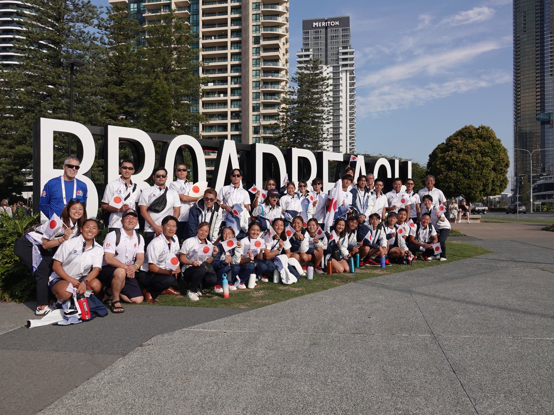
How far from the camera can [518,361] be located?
11.4 ft

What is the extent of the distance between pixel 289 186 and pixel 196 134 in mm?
37366

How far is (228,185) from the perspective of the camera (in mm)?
7816

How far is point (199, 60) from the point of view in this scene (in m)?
66.8

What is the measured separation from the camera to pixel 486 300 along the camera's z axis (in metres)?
5.62

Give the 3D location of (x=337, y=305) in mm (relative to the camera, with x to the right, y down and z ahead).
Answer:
(816, 1333, 5480)

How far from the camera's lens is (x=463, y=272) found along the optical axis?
7926 mm

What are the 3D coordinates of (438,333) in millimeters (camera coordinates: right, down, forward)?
(1688, 1327, 4234)

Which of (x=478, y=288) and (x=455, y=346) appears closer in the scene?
(x=455, y=346)

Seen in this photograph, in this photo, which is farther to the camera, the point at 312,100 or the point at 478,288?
the point at 312,100

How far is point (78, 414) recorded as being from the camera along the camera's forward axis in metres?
2.67

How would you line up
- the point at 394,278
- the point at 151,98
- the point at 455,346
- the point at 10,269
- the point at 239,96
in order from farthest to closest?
the point at 239,96 > the point at 151,98 > the point at 394,278 > the point at 10,269 > the point at 455,346

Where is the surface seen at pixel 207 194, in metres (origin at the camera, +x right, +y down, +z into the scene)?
(-1.19, -0.22, 6.89)

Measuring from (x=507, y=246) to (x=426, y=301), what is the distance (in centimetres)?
799

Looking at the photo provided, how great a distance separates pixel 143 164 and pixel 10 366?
5.60 metres

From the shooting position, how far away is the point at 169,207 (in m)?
6.68

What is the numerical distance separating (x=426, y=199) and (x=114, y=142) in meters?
7.03

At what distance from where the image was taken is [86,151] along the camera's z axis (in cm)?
769

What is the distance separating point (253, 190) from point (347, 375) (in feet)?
19.6

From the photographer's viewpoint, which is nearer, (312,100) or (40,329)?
(40,329)

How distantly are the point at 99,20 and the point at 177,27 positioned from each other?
254 inches

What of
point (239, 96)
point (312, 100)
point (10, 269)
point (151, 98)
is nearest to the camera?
point (10, 269)

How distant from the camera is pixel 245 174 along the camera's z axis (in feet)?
37.3
